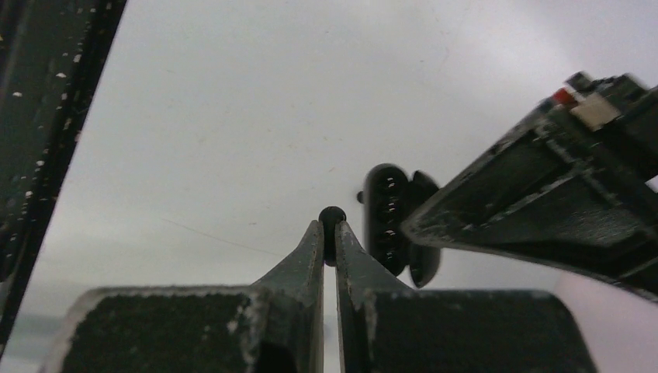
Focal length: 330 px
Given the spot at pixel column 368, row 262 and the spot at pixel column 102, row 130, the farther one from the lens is the spot at pixel column 102, row 130.
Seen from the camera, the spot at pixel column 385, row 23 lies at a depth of 358 millimetres.
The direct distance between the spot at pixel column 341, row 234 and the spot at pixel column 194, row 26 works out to 286 millimetres.
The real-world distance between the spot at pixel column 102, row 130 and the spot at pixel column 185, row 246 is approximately 143 millimetres.
